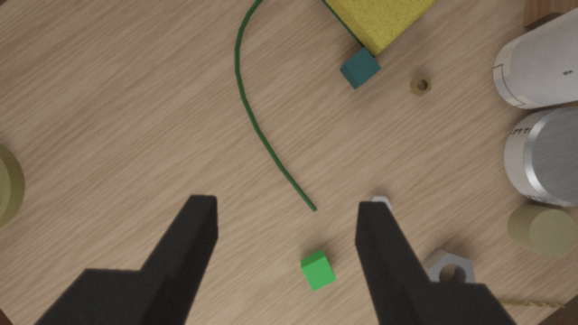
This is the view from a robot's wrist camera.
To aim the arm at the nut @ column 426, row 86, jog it 12.4 centimetres to the right and 3.8 centimetres up.
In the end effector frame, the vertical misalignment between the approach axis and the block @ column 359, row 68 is 5.4 centimetres up.
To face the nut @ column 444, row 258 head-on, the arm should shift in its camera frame down.
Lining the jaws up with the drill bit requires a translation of 22.4 centimetres to the right and 15.5 centimetres down.
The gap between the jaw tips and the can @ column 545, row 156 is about 25.5 centimetres.
